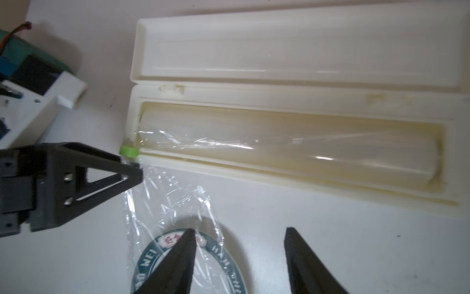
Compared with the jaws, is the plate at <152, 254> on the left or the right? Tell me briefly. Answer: Left, as far as I can tell.
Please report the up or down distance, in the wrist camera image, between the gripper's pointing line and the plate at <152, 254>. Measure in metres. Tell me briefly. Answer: Roughly 0.171 m down.
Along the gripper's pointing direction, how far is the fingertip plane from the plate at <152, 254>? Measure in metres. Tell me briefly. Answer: 0.095 m along the approach axis.
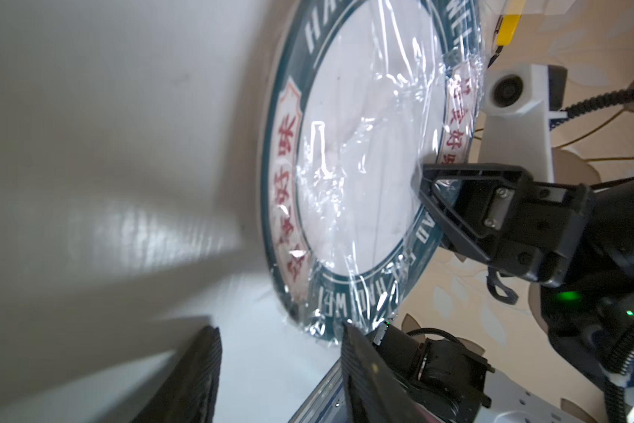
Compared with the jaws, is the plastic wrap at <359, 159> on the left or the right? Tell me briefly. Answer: Right, as far as I can tell.
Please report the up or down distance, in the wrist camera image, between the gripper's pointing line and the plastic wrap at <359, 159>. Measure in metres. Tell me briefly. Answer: Roughly 0.050 m up.
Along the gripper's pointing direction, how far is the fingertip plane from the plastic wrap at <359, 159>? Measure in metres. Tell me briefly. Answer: 0.050 m along the approach axis.
